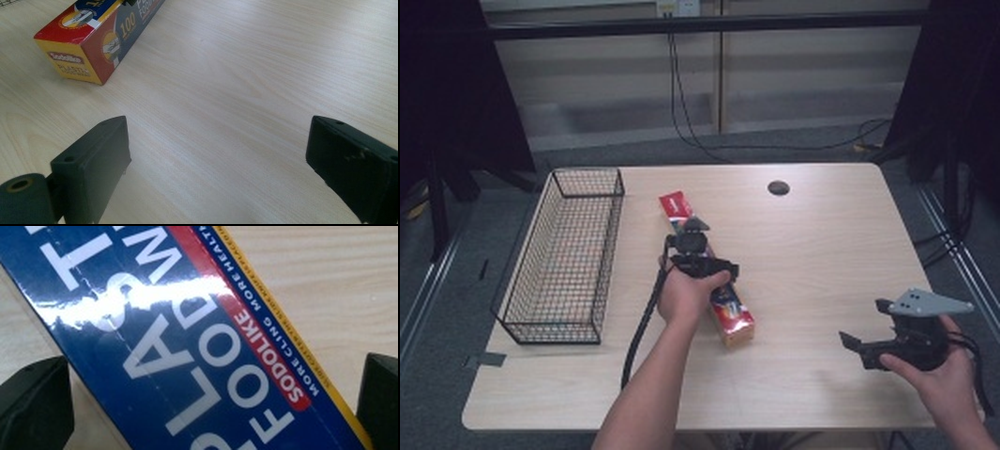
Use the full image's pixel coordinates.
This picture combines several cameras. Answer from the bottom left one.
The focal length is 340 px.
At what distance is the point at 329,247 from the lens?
16.8 centimetres

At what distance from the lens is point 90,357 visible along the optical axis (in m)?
0.07

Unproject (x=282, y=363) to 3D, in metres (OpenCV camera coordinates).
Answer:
(0.019, 0.006, 0.079)

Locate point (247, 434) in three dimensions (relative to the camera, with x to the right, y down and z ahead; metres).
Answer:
(0.010, 0.021, 0.075)

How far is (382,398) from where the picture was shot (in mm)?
81

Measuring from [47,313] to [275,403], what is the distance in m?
0.05

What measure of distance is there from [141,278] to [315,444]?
0.05m

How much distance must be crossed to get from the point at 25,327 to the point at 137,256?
6.3cm

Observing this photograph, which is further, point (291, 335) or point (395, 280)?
point (395, 280)

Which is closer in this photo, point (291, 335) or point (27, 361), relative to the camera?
point (291, 335)

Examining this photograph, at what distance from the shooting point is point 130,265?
0.07 meters

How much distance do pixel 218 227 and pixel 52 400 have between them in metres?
0.06

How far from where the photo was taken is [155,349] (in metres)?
0.07

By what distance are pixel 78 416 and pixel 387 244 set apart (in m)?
0.17

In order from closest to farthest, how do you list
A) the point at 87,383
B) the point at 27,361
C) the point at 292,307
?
the point at 87,383, the point at 27,361, the point at 292,307

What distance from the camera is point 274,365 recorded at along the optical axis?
3.10 inches

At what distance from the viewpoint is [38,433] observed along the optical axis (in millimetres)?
73

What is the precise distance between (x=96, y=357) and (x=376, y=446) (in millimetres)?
68

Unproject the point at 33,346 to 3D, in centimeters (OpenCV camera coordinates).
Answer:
(-5.7, 0.3, 11.5)

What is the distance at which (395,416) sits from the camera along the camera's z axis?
0.08m

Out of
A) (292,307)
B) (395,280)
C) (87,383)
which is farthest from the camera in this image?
(395,280)

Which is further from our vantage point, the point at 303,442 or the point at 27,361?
the point at 27,361

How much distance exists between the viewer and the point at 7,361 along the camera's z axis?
11.1 cm
